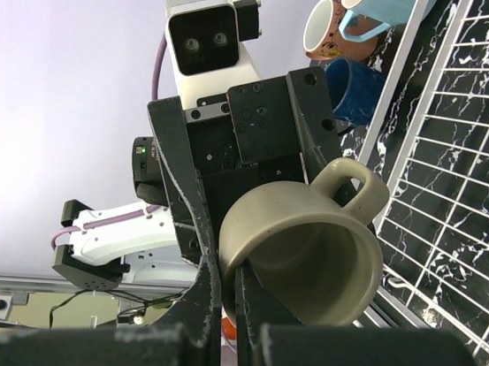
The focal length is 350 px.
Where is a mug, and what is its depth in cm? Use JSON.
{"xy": [311, 249], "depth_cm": 17.9}
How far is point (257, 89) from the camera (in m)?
0.221
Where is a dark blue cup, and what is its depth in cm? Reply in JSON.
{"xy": [356, 84], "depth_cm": 49.7}
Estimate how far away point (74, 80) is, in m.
0.690
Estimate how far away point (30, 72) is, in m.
0.664
